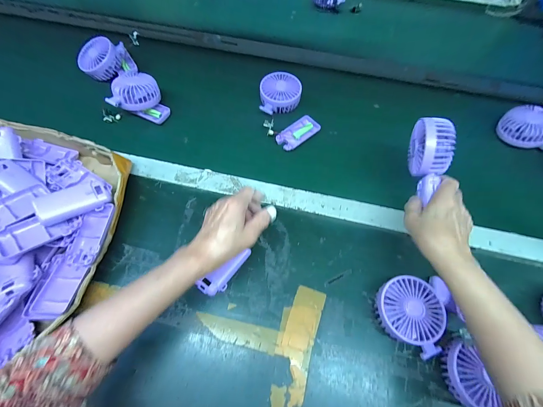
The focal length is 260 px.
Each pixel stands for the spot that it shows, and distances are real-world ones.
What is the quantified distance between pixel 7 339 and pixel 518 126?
92.5cm

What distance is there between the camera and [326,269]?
422 millimetres

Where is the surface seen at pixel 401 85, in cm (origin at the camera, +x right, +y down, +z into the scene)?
(34.0, -30.9, 67.8)

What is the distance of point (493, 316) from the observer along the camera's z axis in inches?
10.23

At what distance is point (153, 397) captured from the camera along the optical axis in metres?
0.338

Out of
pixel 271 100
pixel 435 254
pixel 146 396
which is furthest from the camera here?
pixel 271 100

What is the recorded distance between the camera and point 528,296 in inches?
21.42

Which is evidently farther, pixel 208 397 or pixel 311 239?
pixel 311 239

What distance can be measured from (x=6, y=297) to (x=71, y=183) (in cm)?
17.3

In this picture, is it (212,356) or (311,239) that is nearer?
(212,356)

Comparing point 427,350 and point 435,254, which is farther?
point 427,350

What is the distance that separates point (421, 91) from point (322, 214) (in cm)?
47.4

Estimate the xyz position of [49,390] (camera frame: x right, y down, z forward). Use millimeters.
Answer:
(-194, 164, 227)

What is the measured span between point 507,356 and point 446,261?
9.6cm

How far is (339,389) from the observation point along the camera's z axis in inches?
13.70

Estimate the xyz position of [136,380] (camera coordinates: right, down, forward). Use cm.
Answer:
(-17.9, 23.5, 34.5)

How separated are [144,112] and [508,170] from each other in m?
0.839

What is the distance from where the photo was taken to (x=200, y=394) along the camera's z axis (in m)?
0.340

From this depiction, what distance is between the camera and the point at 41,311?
0.346 m

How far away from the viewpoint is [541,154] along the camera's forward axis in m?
0.557

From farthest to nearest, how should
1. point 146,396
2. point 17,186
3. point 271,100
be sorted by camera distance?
point 271,100 > point 17,186 > point 146,396

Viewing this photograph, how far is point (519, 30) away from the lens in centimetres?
79.5

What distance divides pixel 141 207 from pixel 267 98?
1.091 ft
